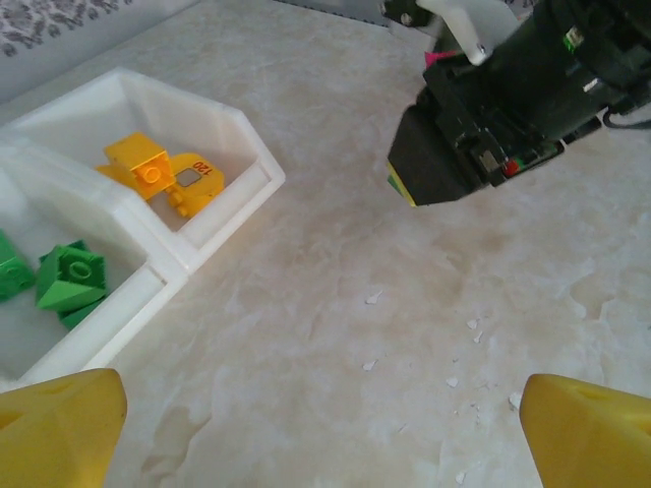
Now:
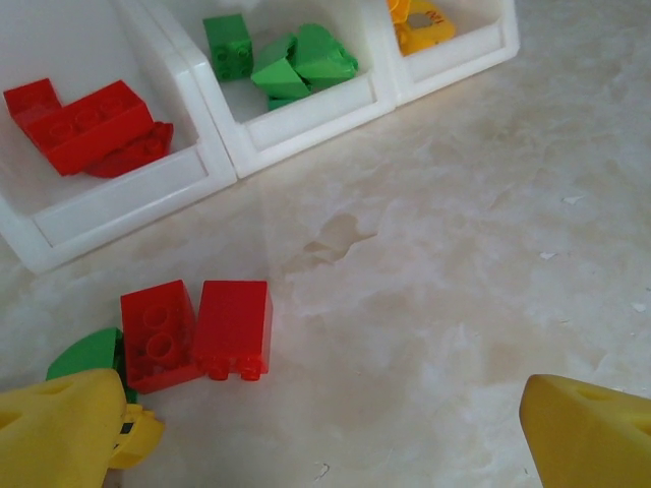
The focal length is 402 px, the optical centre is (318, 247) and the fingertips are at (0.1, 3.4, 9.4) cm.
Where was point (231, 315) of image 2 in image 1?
out of view
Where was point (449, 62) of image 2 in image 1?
[226, 214]
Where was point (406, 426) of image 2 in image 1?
out of view
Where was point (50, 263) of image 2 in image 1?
out of view
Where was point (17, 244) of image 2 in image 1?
out of view
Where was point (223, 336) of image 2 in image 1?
out of view
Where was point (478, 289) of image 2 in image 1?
[321, 432]
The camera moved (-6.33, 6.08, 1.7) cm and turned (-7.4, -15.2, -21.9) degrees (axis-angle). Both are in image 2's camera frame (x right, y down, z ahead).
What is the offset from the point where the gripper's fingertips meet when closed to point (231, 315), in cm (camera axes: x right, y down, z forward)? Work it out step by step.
Match in image 1: out of view, so can't triangulate
Estimated depth ≈ 19.0 cm
Right of the camera = (x - centre x) * depth / focal length = (231 - 318) * 19.0 / 402 = -4.1 cm
Down from the camera = (y - centre y) * depth / focal length = (315 - 247) * 19.0 / 402 = 3.2 cm
From the fingertips = (right, down, depth) - fingertips = (-4.1, 3.2, 19.0) - (0.1, 3.4, 9.4) = (-4.2, -0.2, 9.6) cm
If I closed now, would that point be between the fingertips? no
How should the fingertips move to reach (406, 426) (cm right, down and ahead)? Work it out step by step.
Match in image 1: out of view, so can't triangulate
Estimated depth ≈ 19.3 cm
Right of the camera = (x - centre x) * depth / focal length = (406 - 318) * 19.3 / 402 = 4.2 cm
Down from the camera = (y - centre y) * depth / focal length = (426 - 247) * 19.3 / 402 = 8.6 cm
From the fingertips = (right, down, depth) - fingertips = (4.2, 8.6, 19.3) - (0.1, 3.4, 9.4) = (4.1, 5.2, 9.9) cm
If I closed now, would that point be between the fingertips? no
